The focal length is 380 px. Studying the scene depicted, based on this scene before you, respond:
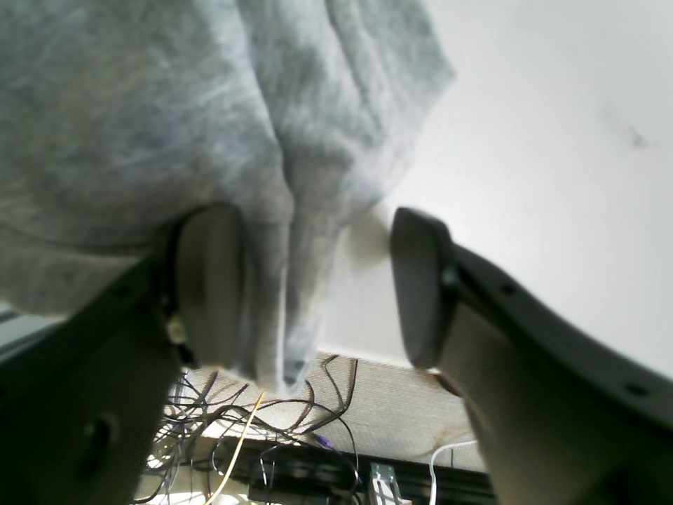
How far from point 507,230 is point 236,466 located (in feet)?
3.249

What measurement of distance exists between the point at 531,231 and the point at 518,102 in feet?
0.153

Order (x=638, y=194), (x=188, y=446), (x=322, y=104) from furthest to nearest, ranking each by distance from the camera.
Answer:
(x=188, y=446), (x=638, y=194), (x=322, y=104)

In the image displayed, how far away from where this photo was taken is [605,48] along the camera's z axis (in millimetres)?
139

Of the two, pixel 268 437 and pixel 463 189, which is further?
pixel 268 437

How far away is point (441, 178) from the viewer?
142mm

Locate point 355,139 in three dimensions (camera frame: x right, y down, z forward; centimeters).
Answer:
(0.5, -3.2, 11.1)

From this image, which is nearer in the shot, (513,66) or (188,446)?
(513,66)

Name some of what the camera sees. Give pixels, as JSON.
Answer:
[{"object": "T-shirt", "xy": [272, 280]}]

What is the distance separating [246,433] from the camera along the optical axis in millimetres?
933

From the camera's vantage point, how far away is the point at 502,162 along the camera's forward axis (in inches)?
5.63

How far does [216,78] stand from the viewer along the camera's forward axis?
0.344 ft

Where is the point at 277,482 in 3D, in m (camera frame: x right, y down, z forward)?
(-0.144, 0.557, 0.920)

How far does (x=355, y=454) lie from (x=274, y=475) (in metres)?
0.205

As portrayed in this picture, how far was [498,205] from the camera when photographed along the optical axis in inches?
5.74

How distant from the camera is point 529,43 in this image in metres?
0.137

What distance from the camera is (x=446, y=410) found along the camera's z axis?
0.961m

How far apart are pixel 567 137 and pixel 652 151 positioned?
1.28 inches
